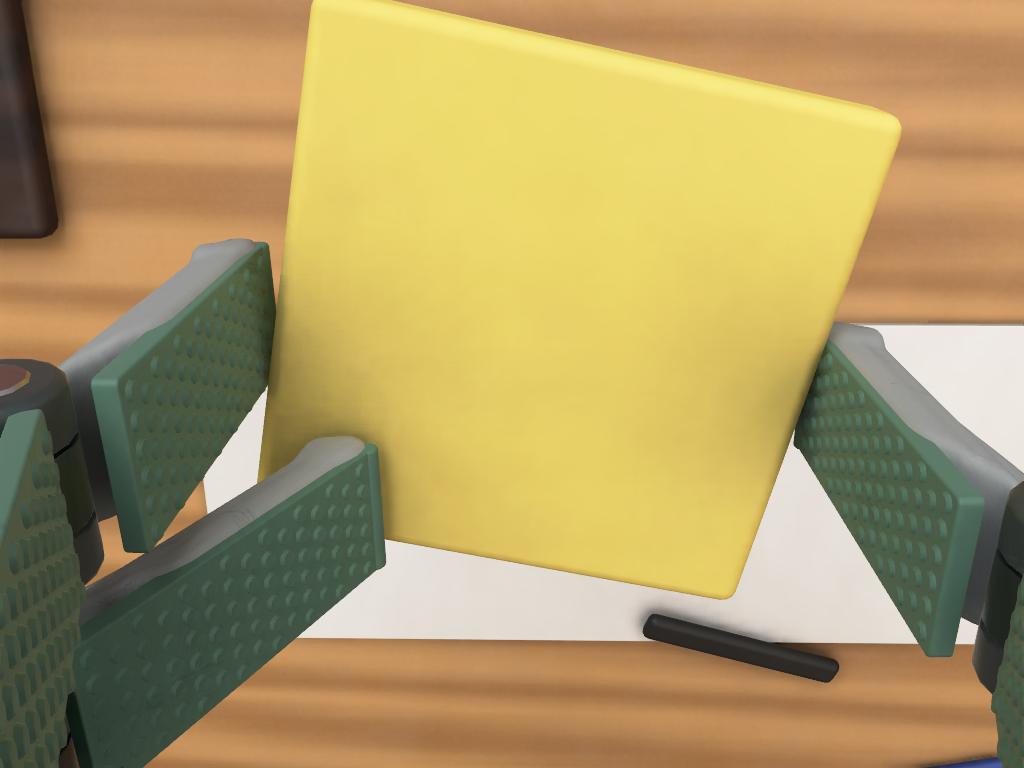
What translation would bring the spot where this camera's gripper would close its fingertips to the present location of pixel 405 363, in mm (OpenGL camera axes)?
(-25, 11, 0)

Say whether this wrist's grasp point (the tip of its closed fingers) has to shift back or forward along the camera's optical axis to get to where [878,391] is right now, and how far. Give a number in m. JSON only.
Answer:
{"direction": "back", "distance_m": 0.020}

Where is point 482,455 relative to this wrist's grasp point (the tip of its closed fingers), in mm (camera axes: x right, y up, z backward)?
(-11, -6, -7)

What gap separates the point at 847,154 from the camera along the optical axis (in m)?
0.16

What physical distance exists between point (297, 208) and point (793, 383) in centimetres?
9.5

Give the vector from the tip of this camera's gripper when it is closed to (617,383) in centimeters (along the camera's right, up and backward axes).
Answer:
(1.4, 0.8, -0.1)

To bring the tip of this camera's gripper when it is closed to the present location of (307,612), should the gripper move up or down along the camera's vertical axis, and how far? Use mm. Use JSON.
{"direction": "down", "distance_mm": 33}

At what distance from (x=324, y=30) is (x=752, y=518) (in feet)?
0.39

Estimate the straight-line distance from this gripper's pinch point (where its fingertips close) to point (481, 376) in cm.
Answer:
1.4

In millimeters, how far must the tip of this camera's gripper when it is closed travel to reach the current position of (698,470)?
33

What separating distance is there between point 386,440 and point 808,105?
0.313ft

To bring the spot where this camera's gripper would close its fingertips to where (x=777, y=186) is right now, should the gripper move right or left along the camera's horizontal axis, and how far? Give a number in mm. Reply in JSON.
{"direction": "right", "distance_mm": 40}

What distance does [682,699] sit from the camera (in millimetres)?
626

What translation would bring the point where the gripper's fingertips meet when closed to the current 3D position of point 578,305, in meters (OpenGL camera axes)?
(0.006, 0.022, 0.005)

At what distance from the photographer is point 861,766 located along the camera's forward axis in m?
0.64

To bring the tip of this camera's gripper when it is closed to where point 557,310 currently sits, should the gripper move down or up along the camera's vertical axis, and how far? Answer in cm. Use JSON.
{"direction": "up", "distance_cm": 2.1}

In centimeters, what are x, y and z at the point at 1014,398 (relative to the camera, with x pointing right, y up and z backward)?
(28.6, -0.8, -54.3)

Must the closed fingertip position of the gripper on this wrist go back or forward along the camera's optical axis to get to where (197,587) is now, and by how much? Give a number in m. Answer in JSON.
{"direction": "back", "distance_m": 0.033}

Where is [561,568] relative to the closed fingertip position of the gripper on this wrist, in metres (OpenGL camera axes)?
(0.005, -0.030, -0.018)

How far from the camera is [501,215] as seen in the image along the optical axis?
0.539 ft
